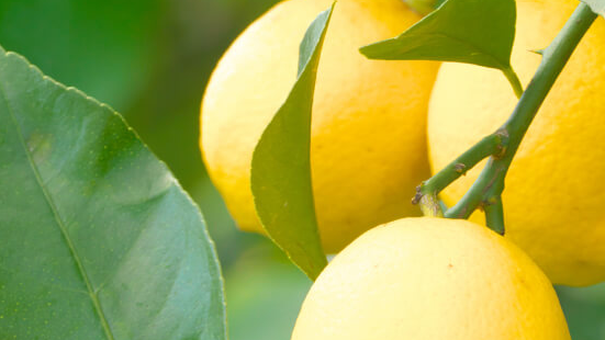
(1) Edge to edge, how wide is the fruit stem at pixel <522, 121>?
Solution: Approximately 0.4 cm.
